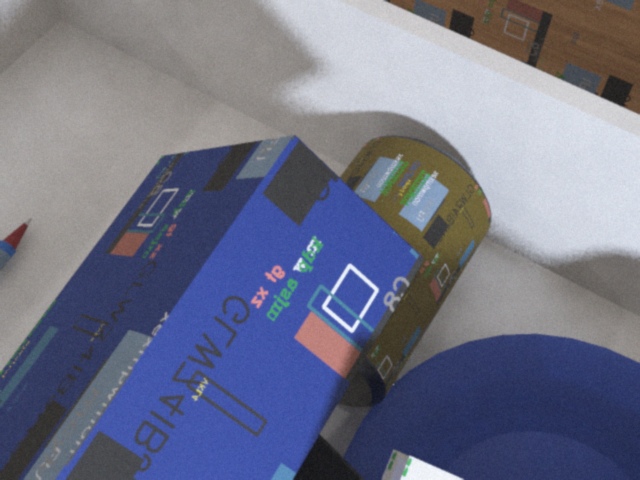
**Can you tell how far the point at (x=375, y=102) is from the camera?
A. 5.7 in B. 9.7 in C. 3.3 in D. 16.7 in**
D

**From this vantage point, how far off is the point at (x=495, y=375)?
A. 6.6 in B. 4.2 in C. 10.2 in D. 15.8 in**
D

**Would you say the point at (x=342, y=184) sits under 15 in away from the camera?
A. Yes B. No**
A

**Please estimate how far the point at (x=382, y=334) lies from the point at (x=495, y=375).
A. 2.9 in B. 8.1 in C. 4.9 in D. 1.8 in**
A

**How far into the scene is the point at (x=376, y=273), counting from the camera?
A. 5.4 in B. 11.2 in C. 23.3 in D. 2.6 in**
B

**The point at (x=119, y=216) is how far from the point at (x=376, y=273)?
A. 4.6 in B. 2.1 in**
A

**The point at (x=119, y=216) is how far from the camera?
A. 1.3 in B. 2.9 in C. 6.2 in D. 13.6 in**
D

**Can you see whether the point at (x=382, y=334) or the point at (x=163, y=356) is farther from the camera?
A. the point at (x=163, y=356) B. the point at (x=382, y=334)**
B

